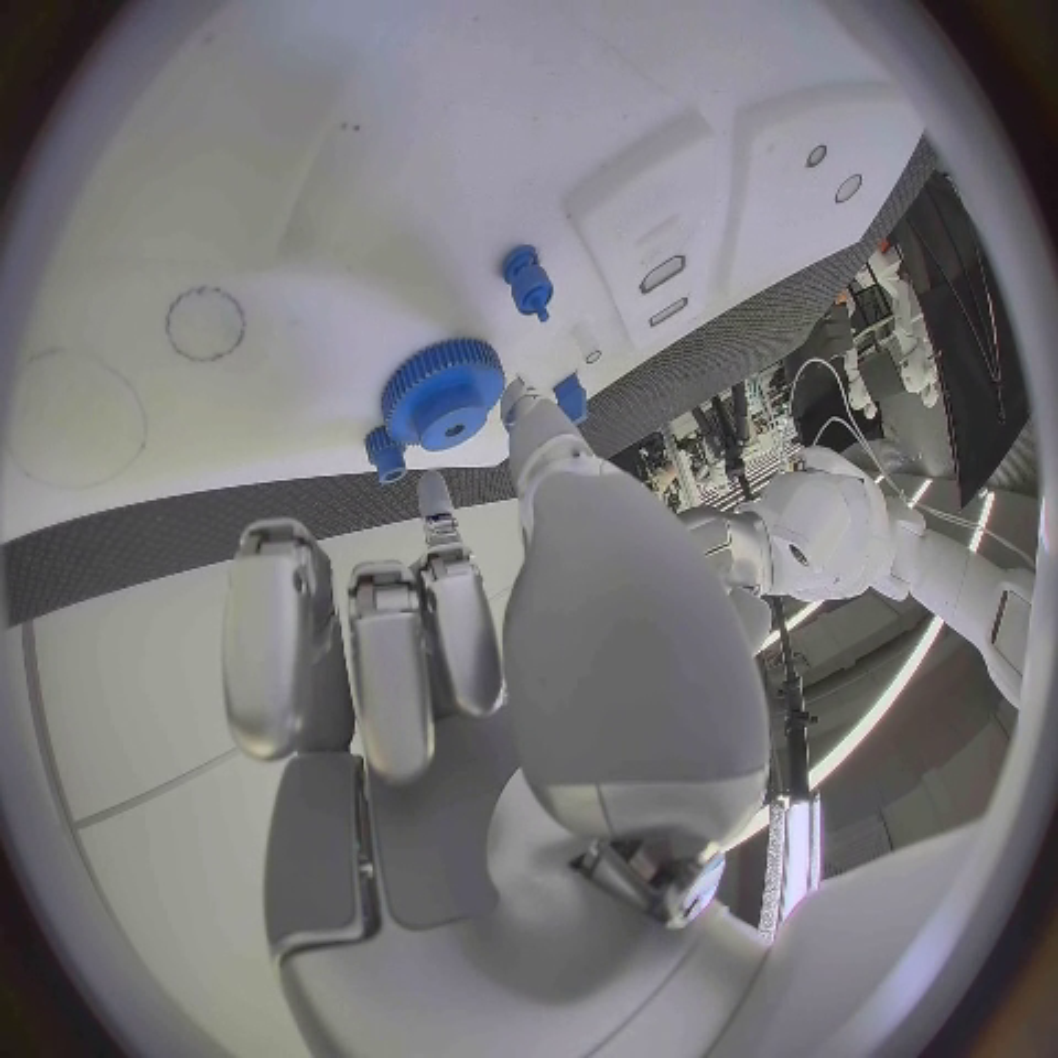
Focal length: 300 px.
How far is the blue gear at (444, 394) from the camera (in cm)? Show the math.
Physical size ≈ 5.7 cm
Edges: (386, 423), (501, 366)
Size in the image = √((501 − 386)² + (423 − 366)²) = 128 px
Depth = focal length × physical size ÷ size in the image = 300 × 5.7 ÷ 128 = 13.4 cm
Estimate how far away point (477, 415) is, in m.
0.143
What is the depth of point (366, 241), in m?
0.060
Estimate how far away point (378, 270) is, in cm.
7.0
